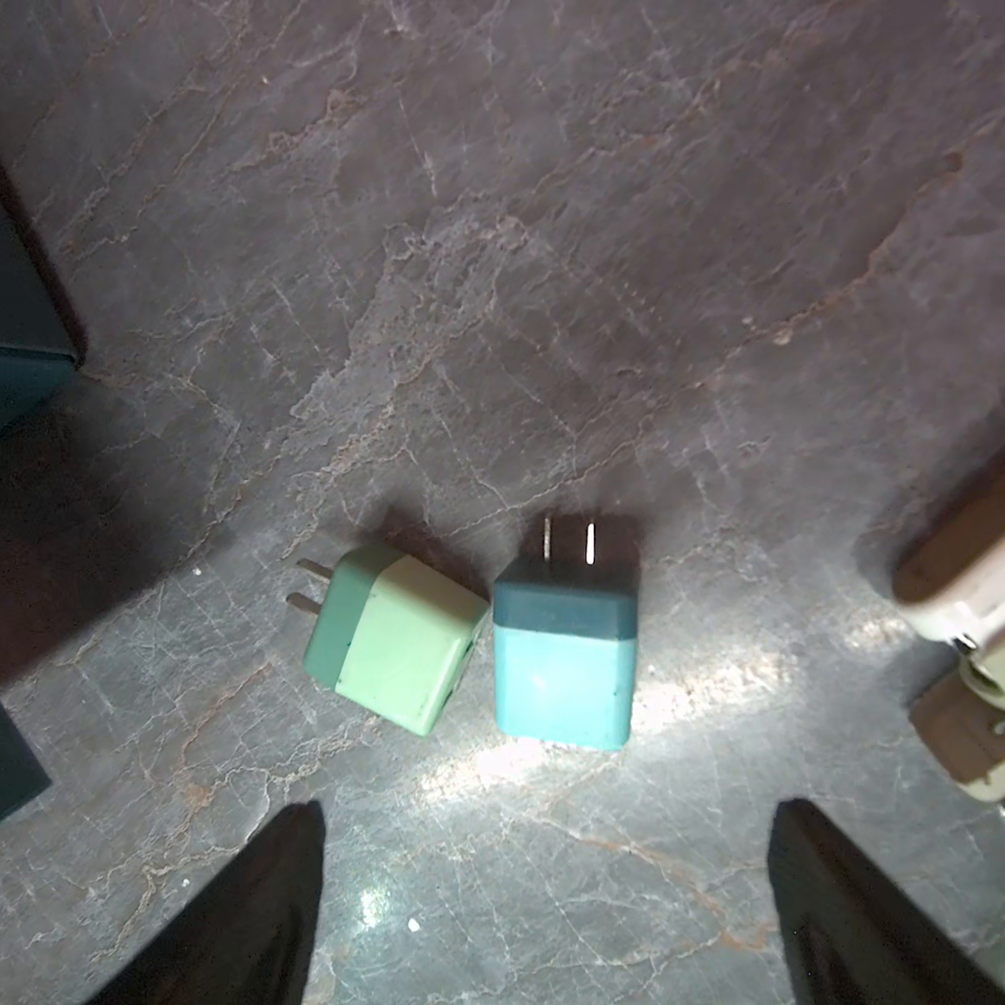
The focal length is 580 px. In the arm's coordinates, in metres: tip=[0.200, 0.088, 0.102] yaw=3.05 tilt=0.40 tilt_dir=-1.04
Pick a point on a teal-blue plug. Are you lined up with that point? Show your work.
Teal-blue plug: pixel (562, 609)
Going straight down, the gripper lands at: (600, 671)
Gap right in the image ≈ -0.010 m
Gap up in the image ≈ 0.015 m
Image right, in the arm's axes = (cos(yaw), sin(yaw)) = (cos(3.05), sin(3.05)) = (-0.996, 0.091)
Image up, in the arm's axes = (-sin(yaw), cos(yaw)) = (-0.091, -0.996)
Move = gap right * image right + gap up * image up = -0.010 * (-0.996, 0.091) + 0.015 * (-0.091, -0.996) = (0.009, -0.016) m
New position = tip + move = (0.200, 0.088) + (0.009, -0.016) = (0.209, 0.072) m
Length of the move = sqrt(0.009^2 + (-0.016)^2) = 0.018 m
Lined up (within 0.02 m)? 0.018 < 0.02, so yes
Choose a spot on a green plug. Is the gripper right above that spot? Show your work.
Green plug: pixel (395, 631)
Going straight down, the gripper lands at: (600, 671)
Gap right in the image ≈ -0.061 m
Gap up in the image ≈ 0.004 m
Image right, in the arm's axes = (cos(yaw), sin(yaw)) = (cos(3.05), sin(3.05)) = (-0.996, 0.091)
Image up, in the arm's axes = (-sin(yaw), cos(yaw)) = (-0.091, -0.996)
Move = gap right * image right + gap up * image up = -0.061 * (-0.996, 0.091) + 0.004 * (-0.091, -0.996) = (0.060, -0.010) m
New position = tip + move = (0.200, 0.088) + (0.060, -0.010) = (0.260, 0.078) m
Length of the move = sqrt(0.060^2 + (-0.010)^2) = 0.061 m
Lined up (within 0.02 m)? 0.061 >= 0.02, so no
